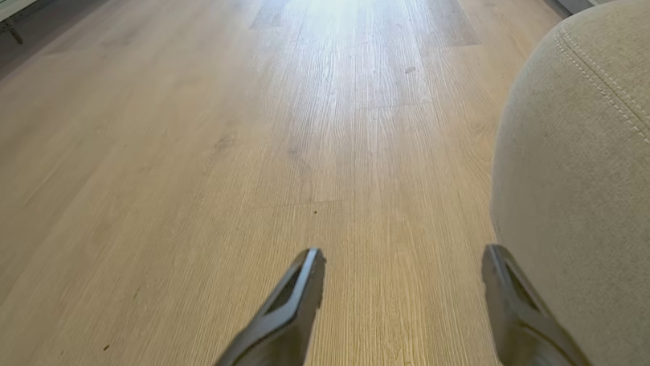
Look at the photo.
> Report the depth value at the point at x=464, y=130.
The point at x=464, y=130 sits about 79.3 centimetres away.
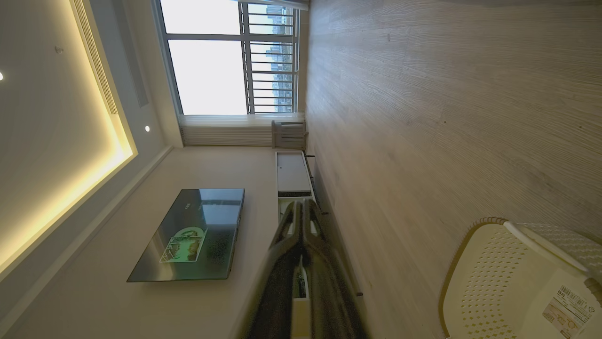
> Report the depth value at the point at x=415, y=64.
The point at x=415, y=64 sits about 81.1 centimetres away.
